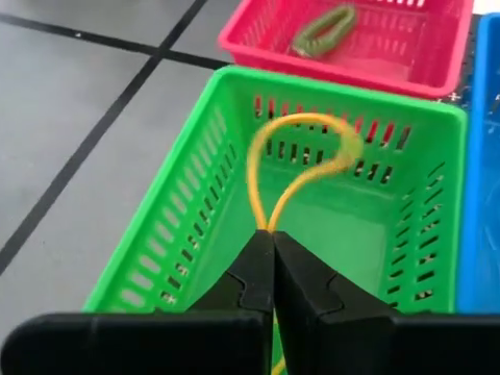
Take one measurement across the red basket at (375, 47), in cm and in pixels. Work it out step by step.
Physical span ≈ 11.2 cm
Edge pixels: (224, 49), (465, 49)
Span in pixels = 465 - 224 = 241 px
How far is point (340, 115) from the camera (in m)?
0.16
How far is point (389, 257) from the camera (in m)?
0.16
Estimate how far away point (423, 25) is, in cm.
24.3
